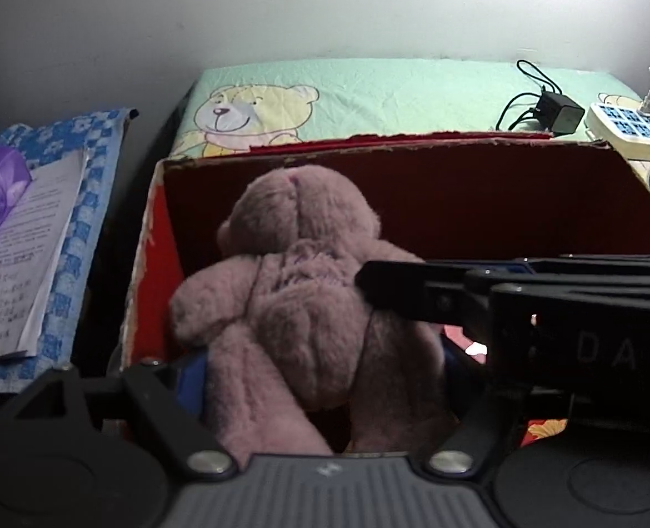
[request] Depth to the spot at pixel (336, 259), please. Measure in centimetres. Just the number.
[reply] 14.4
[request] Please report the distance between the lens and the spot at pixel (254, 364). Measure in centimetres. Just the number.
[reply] 12.6
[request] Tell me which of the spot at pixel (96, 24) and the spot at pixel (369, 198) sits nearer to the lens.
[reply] spot at pixel (369, 198)
